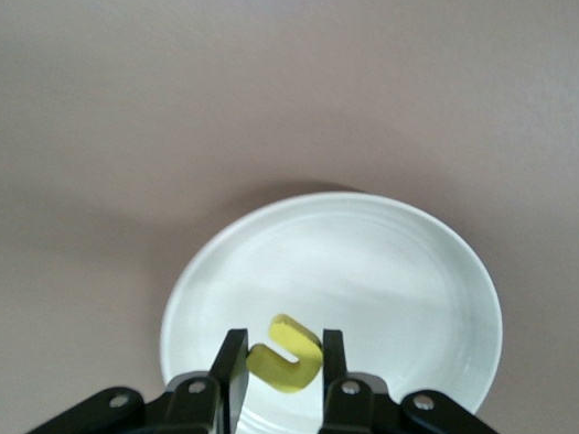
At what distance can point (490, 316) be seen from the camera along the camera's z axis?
9.68 inches

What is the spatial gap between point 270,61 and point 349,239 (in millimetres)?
108

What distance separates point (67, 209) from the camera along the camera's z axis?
0.251 m

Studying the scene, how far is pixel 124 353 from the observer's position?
27.9 centimetres

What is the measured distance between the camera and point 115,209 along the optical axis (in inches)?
9.86

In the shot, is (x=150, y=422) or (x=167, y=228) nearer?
(x=150, y=422)

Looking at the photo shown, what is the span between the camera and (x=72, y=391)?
0.945 feet

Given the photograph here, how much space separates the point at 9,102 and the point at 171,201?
9.8 cm

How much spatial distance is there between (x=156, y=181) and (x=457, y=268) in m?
0.180

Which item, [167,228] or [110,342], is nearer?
[167,228]

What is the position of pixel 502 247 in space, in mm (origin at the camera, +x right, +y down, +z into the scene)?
(131, 19, 256)

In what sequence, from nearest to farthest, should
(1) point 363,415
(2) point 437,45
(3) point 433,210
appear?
(1) point 363,415, (2) point 437,45, (3) point 433,210

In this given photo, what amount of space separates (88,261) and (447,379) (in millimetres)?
234

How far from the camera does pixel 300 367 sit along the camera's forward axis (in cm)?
15.5

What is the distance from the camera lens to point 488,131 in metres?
0.234

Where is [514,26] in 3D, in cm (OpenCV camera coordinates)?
(12.1, -10.2, 21.7)

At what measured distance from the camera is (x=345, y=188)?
0.245 metres

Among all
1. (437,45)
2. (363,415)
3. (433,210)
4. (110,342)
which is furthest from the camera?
(110,342)

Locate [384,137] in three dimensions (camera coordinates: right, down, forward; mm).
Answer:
(53, -45, 236)

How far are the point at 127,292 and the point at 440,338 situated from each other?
19.6 cm

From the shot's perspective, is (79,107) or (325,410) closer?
(325,410)

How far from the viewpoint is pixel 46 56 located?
8.88 inches
